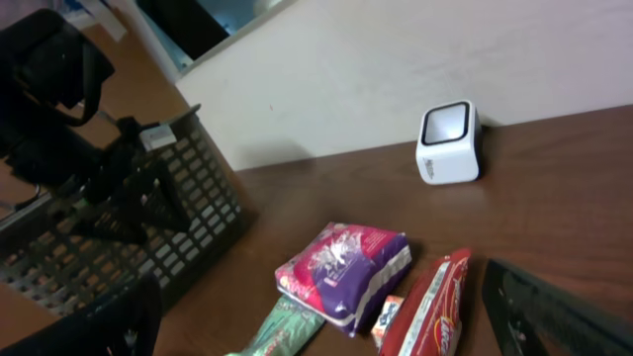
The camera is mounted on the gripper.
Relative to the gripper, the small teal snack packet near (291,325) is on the left.
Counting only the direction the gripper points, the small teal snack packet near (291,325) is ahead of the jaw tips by 7.6 inches.
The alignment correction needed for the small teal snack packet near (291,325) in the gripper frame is 1.1 inches left and 9.4 inches down.
